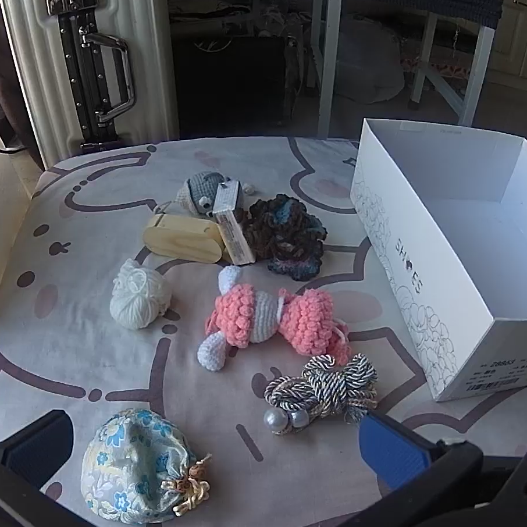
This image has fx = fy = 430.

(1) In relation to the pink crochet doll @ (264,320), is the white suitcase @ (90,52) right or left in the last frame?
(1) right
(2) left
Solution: 2
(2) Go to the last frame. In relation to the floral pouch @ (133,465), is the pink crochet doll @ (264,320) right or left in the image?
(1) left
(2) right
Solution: 2
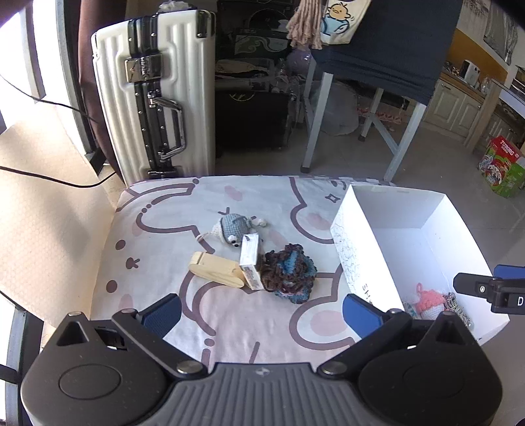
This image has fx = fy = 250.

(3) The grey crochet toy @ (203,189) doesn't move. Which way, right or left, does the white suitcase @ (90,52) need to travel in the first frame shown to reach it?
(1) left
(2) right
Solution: 2
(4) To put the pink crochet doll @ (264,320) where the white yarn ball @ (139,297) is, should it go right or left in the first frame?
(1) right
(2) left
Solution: 2
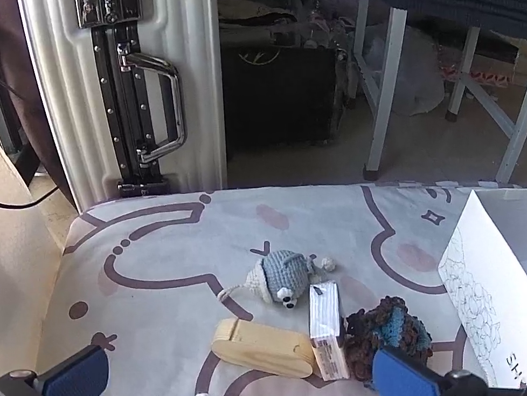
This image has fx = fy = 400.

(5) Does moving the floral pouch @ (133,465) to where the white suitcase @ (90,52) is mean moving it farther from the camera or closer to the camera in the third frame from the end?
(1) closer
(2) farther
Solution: 2
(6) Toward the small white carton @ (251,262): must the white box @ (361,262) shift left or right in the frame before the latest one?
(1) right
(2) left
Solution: 2
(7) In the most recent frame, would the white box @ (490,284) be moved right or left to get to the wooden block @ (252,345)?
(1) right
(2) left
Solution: 2
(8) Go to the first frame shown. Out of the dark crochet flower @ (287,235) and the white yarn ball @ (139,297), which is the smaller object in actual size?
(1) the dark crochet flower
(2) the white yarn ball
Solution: 2
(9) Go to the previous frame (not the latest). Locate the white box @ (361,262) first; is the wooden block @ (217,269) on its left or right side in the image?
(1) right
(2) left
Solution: 2
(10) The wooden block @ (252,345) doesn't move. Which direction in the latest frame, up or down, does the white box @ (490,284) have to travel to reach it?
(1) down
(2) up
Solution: 1
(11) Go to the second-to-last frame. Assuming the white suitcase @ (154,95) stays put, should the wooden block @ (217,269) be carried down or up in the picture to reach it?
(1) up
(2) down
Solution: 1
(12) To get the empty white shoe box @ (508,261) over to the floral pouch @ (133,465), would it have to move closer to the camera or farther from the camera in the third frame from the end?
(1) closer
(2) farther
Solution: 1
